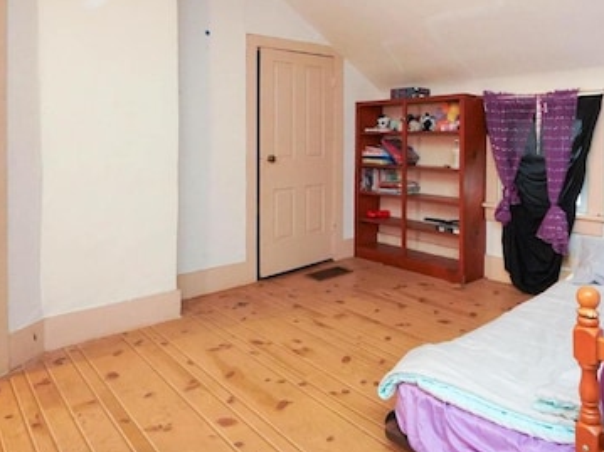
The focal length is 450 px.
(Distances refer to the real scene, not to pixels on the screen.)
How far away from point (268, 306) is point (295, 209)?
1.08 meters

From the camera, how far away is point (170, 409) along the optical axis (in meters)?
2.28

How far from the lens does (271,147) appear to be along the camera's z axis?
4001 millimetres

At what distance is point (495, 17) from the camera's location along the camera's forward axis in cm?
282

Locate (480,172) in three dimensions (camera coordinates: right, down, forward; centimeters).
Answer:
(154, -46, 366)

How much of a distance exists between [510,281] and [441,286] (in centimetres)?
59

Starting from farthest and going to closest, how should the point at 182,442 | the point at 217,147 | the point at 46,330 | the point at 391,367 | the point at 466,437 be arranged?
the point at 217,147, the point at 46,330, the point at 391,367, the point at 182,442, the point at 466,437

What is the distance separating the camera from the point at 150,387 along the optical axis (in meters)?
2.49

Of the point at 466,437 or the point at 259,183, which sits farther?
the point at 259,183

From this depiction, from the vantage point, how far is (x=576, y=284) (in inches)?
98.4

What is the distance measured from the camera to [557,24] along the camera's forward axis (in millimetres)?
2612

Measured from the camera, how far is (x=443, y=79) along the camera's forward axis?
3896 mm

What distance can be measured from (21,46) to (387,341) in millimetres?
2561

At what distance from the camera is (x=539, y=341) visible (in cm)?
184

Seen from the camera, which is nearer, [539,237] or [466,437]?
[466,437]

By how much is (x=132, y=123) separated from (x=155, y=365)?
143cm

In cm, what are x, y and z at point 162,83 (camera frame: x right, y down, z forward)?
(-86, -93, 306)

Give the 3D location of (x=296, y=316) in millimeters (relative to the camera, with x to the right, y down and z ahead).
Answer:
(-2, 601, 3223)

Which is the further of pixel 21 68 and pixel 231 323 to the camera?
pixel 231 323

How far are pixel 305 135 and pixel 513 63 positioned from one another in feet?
6.34

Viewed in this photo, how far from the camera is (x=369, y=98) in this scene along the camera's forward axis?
454cm

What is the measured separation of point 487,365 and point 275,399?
1.04 meters

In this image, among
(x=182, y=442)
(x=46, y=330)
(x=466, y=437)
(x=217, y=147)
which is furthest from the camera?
(x=217, y=147)
